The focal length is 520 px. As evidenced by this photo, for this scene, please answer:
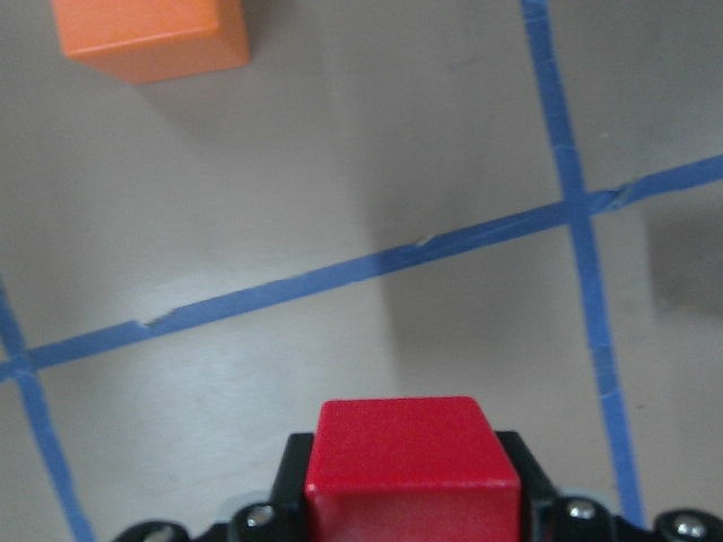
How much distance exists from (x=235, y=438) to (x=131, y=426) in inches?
1.83

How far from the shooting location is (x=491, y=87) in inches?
8.28

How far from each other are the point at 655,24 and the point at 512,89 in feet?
0.203

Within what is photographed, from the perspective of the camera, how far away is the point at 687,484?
0.789 ft

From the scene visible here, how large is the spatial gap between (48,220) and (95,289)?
3.4cm

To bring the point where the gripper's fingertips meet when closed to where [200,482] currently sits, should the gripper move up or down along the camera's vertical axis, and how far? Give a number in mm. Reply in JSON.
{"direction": "down", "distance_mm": 38}

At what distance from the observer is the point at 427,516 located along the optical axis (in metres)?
0.118

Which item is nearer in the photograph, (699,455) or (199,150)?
(199,150)

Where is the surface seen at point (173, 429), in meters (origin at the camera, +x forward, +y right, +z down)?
(0.233, -0.087, 0.073)

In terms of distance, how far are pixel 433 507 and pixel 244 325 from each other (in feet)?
0.431

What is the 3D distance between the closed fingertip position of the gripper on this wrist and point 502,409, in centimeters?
8.9

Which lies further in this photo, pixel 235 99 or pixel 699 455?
pixel 699 455

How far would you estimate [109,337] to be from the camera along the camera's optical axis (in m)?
0.226

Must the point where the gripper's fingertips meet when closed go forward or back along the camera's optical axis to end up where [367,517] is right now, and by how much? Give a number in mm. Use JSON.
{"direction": "back", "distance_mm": 42}

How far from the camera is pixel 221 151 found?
21.3 cm

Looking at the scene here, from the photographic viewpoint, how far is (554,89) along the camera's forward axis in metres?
0.211

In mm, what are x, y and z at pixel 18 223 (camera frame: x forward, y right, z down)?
(217, -146, -19)

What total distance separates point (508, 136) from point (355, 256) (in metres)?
0.080

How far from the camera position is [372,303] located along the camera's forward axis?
225mm

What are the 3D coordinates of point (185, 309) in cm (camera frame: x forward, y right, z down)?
(22.4, -7.8, 1.8)

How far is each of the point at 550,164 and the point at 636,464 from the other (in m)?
0.143

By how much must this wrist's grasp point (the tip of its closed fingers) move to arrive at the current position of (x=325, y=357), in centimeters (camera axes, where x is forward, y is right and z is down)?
(6.9, -2.9, -2.1)

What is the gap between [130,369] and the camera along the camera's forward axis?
0.228 meters

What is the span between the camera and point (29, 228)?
0.714 ft

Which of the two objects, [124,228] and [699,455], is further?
[699,455]
